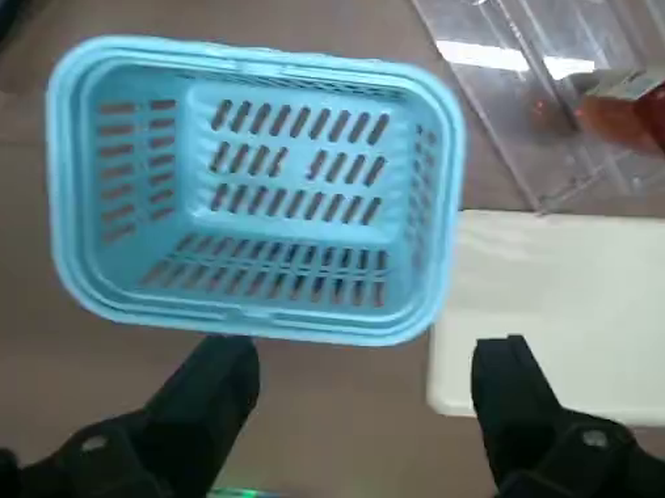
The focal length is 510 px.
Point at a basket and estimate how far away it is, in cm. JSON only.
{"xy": [241, 190], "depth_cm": 57.9}
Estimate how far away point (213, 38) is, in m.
0.548
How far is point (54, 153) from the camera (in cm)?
39.0
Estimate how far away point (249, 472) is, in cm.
65.9
